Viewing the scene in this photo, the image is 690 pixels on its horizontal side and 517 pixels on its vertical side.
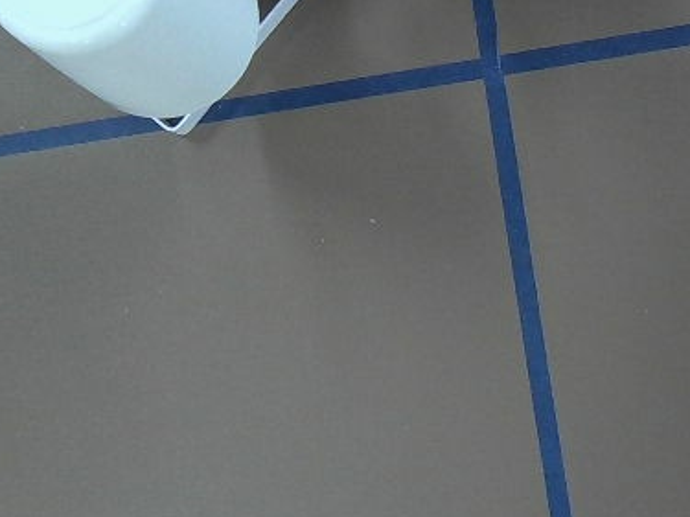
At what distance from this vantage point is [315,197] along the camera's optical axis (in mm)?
415

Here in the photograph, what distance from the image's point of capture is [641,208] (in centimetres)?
39.1

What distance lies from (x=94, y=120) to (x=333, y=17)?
126mm

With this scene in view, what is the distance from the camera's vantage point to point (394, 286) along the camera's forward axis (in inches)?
16.13

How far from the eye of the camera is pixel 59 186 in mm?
434

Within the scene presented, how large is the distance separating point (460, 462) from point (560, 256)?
109 mm

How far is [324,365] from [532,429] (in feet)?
0.34

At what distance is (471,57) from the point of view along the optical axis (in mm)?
402

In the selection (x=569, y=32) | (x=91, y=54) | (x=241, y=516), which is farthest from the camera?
(x=241, y=516)

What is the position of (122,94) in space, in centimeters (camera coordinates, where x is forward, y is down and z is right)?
(30.5, -5.7, -7.6)

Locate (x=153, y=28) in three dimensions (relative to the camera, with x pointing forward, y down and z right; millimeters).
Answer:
(269, -70, -58)

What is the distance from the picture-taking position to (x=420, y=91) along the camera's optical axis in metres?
0.41

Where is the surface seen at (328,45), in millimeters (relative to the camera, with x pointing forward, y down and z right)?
(412, -102, -8)

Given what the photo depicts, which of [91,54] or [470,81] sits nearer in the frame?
[91,54]

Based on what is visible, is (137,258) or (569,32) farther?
(137,258)

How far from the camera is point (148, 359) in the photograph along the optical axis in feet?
1.41

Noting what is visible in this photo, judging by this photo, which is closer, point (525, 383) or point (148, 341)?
point (525, 383)

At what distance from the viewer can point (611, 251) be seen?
15.48 inches

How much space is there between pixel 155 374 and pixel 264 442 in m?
0.06

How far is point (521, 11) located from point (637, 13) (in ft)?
0.18

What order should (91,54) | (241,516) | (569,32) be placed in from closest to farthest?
(91,54) < (569,32) < (241,516)

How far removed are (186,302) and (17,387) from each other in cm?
9.4

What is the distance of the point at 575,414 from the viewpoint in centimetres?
39.7
